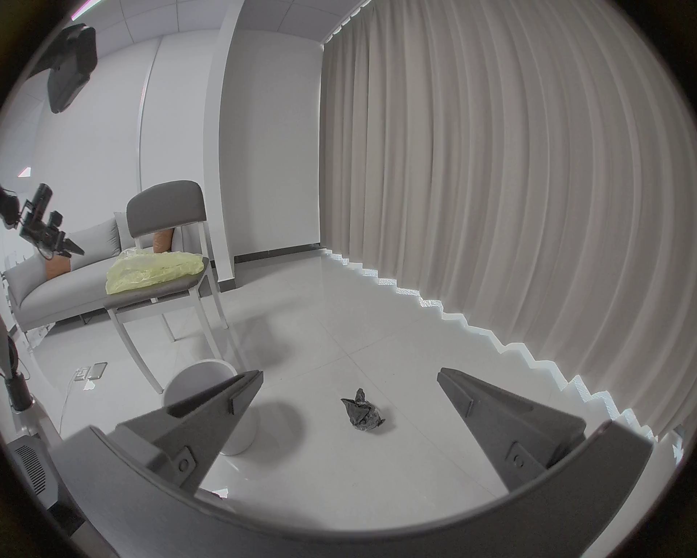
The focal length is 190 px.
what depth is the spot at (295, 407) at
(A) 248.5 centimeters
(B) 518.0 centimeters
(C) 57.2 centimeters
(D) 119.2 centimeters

C

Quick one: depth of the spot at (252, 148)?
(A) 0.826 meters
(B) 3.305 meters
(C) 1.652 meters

C

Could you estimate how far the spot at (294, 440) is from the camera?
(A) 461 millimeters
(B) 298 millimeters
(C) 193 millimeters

A

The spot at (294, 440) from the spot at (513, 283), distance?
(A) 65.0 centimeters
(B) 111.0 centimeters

B

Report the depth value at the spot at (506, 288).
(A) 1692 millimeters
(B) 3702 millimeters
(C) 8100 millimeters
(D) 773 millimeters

D

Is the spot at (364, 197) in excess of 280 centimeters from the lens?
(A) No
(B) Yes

A

